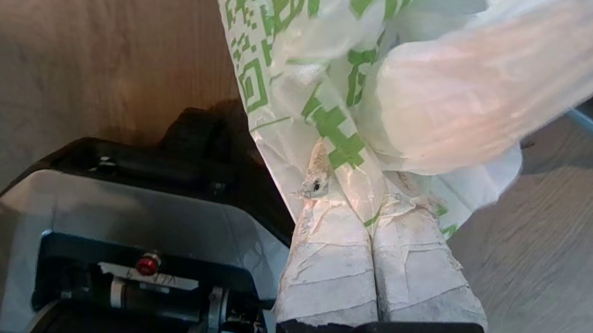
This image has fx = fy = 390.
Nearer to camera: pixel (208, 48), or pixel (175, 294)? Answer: Looks like pixel (175, 294).
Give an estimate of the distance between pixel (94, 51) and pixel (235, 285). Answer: Roughly 442 millimetres in a straight line.
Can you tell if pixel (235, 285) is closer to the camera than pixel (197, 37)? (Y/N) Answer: Y
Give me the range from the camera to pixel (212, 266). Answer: 489 millimetres.
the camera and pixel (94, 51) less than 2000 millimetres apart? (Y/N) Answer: Y
